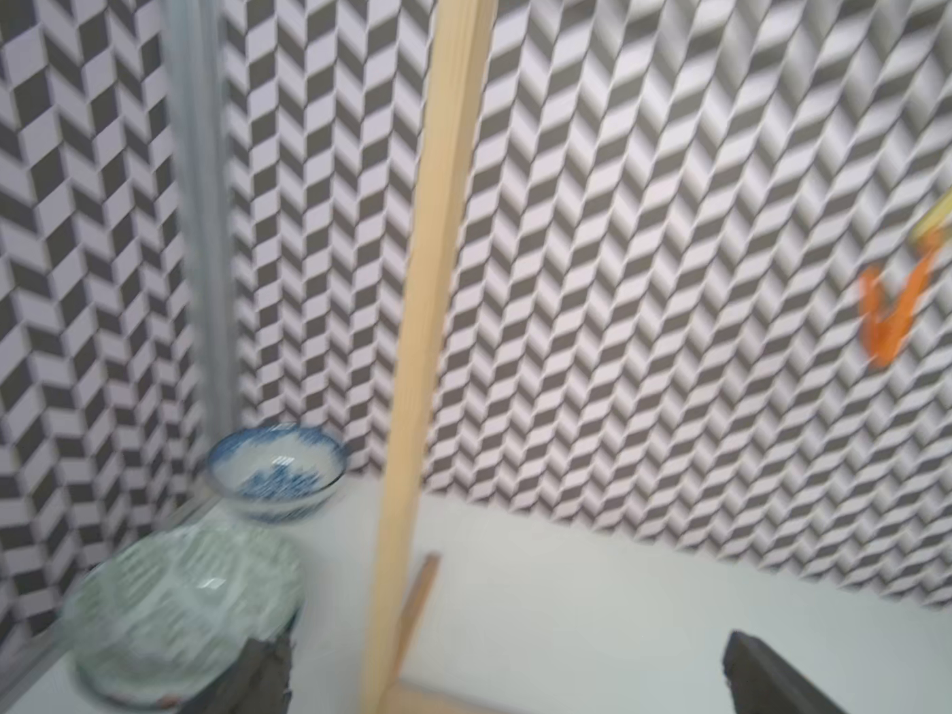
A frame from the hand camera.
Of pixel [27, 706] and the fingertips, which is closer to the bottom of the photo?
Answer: Pixel [27, 706].
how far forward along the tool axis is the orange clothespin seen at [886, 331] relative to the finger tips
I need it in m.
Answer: 0.293 meters.
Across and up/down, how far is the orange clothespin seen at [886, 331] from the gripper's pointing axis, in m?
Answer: Right by 0.330 meters, down by 0.039 meters.
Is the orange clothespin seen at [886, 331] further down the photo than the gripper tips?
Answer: No.
